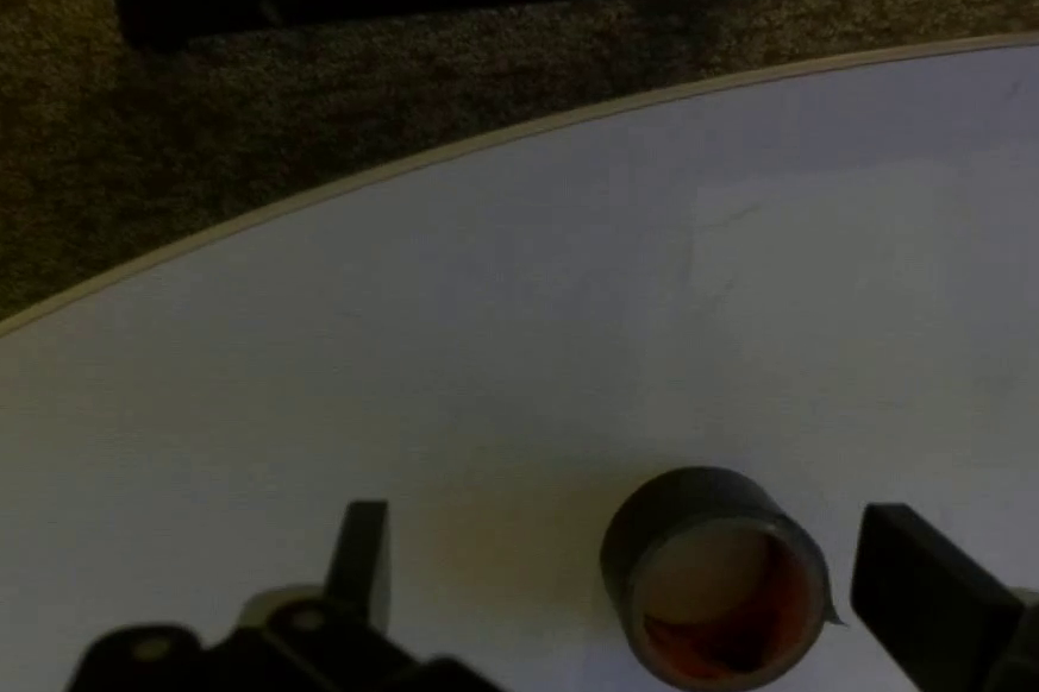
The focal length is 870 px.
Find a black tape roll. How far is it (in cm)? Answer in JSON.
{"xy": [713, 567], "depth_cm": 22.1}
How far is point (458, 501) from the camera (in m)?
0.215
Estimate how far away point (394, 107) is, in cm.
90.9
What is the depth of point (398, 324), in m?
0.202
